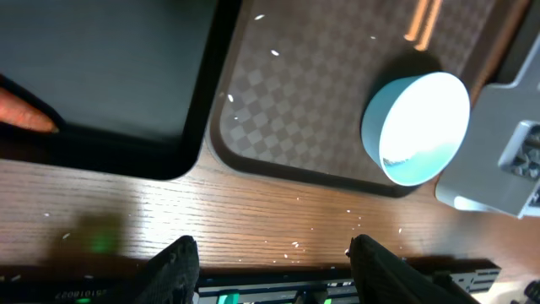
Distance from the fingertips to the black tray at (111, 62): 18.6 cm.
